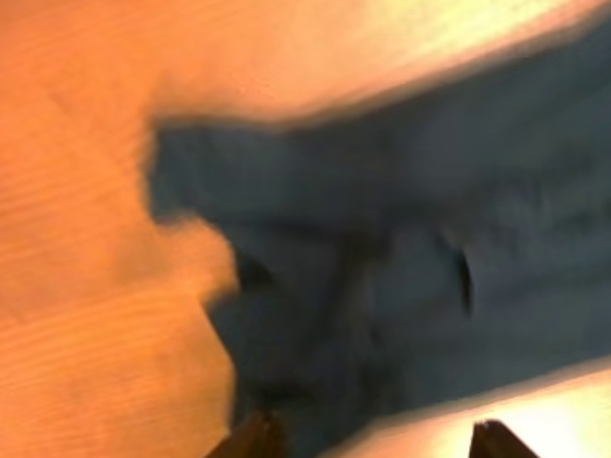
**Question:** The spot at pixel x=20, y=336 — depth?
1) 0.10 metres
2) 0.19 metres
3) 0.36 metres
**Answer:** 3

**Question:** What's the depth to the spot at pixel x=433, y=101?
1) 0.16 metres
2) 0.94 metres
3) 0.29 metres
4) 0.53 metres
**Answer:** 3

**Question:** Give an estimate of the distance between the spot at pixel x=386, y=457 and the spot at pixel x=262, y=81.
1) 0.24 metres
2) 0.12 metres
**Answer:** 1

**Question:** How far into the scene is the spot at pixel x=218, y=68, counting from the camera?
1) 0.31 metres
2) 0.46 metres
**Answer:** 1

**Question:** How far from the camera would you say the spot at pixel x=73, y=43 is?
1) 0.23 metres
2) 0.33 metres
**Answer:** 2

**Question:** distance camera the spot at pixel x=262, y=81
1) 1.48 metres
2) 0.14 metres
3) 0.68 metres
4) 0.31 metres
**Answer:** 4

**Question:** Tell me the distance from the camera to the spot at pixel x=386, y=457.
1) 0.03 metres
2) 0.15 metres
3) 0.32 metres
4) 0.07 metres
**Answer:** 3

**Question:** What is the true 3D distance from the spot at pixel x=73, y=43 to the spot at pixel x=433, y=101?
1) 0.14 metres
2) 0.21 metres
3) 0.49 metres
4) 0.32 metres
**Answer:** 2

